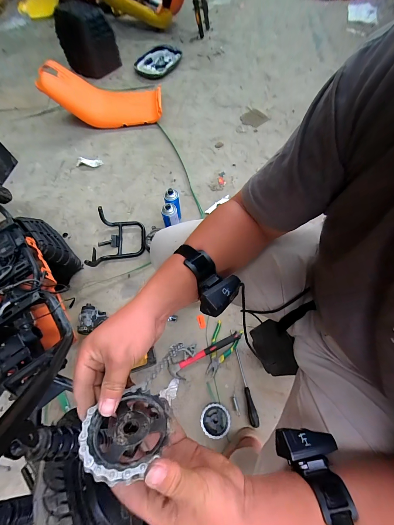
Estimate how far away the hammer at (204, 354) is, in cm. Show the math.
Edge pixels: (170, 373), (241, 336)
Actual size parallel to the image plane ≈ 28.5 cm
Apparent size = √((241 − 170)² + (373 − 336)²) = 80 px
Focal length ≈ 230 px
Depth = focal length × actual size / apparent size = 230 × 28.5 / 80 = 81.9 cm
